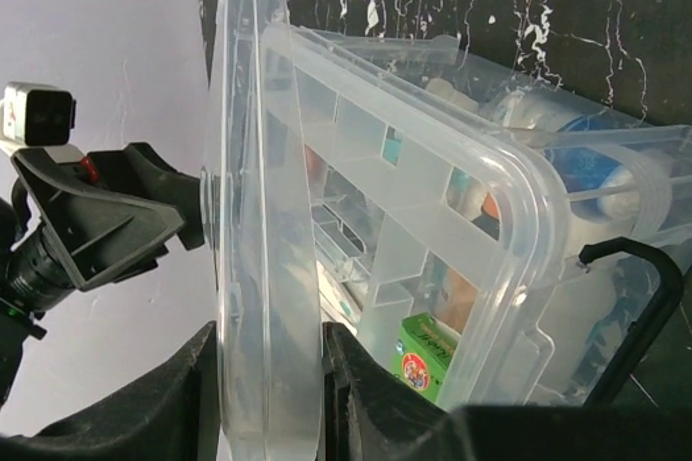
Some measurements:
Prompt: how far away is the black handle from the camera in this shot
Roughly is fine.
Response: Somewhere near 18 centimeters.

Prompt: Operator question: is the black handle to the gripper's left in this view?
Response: no

